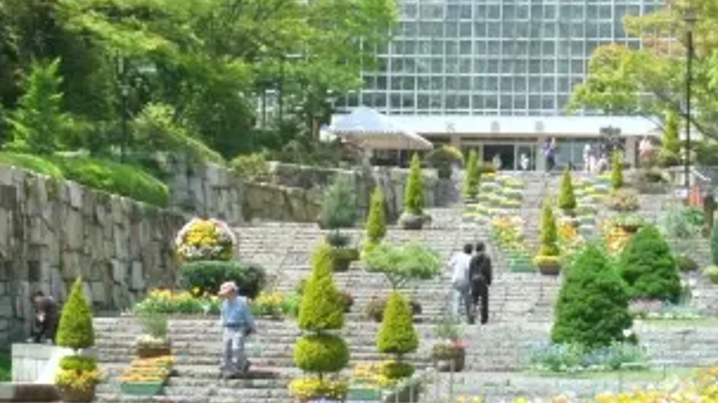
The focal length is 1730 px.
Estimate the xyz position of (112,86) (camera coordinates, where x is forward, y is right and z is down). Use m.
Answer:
(42.02, -5.86, -2.73)

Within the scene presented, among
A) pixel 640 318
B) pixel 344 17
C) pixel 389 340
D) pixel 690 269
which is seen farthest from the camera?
pixel 344 17

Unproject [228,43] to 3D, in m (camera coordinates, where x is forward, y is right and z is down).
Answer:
(48.34, -3.57, -4.33)

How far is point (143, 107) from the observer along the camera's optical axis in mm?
46766

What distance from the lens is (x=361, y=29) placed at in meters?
55.1

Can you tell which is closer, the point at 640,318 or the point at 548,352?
the point at 548,352

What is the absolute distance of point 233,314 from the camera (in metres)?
25.4

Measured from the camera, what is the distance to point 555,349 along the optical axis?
85.4ft

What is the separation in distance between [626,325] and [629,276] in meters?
8.26

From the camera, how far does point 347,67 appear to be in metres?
55.8

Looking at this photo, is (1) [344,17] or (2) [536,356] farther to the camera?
(1) [344,17]

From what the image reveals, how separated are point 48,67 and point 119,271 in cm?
532

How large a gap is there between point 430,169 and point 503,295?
23175 mm

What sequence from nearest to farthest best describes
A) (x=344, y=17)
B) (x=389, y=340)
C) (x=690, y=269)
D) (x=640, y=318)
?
1. (x=389, y=340)
2. (x=640, y=318)
3. (x=690, y=269)
4. (x=344, y=17)

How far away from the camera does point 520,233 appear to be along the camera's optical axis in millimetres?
43929

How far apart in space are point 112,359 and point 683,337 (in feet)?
30.7

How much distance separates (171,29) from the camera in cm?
4278

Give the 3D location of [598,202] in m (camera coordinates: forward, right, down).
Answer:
(49.09, 6.81, 0.03)

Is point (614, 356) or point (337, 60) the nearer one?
point (614, 356)

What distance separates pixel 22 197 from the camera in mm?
29779

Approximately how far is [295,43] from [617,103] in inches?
447

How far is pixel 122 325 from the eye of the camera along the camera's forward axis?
29.9 meters

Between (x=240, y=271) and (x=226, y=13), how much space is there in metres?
15.6
